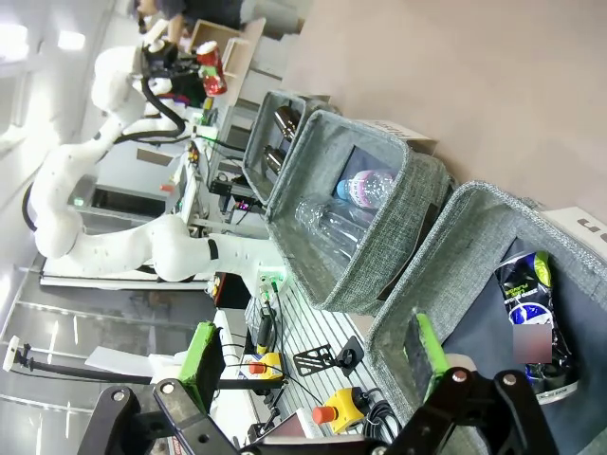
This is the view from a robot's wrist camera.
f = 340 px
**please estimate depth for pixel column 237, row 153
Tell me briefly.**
Relative to the camera, pixel column 237, row 153 sits at a depth of 7.7 ft.

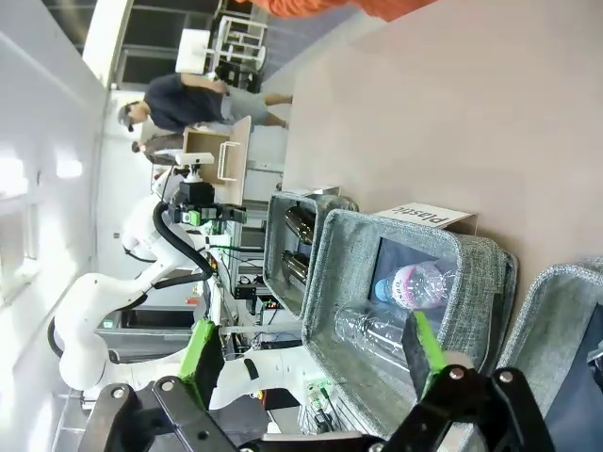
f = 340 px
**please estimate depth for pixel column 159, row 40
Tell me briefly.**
Relative to the camera, pixel column 159, row 40 sits at a depth of 13.8 ft.

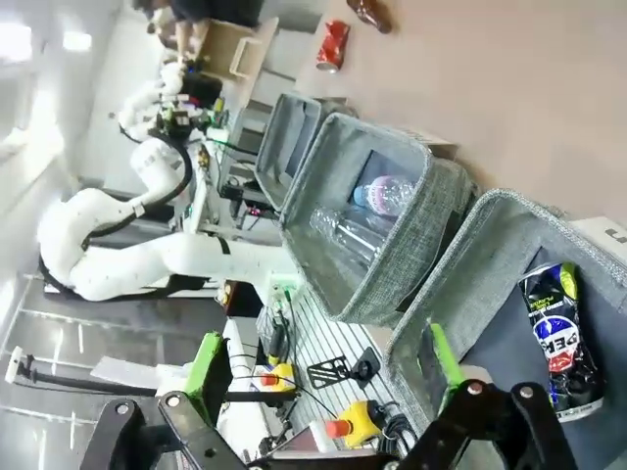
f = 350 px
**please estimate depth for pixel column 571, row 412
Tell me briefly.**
Relative to the camera, pixel column 571, row 412 sits at a depth of 0.6 ft.

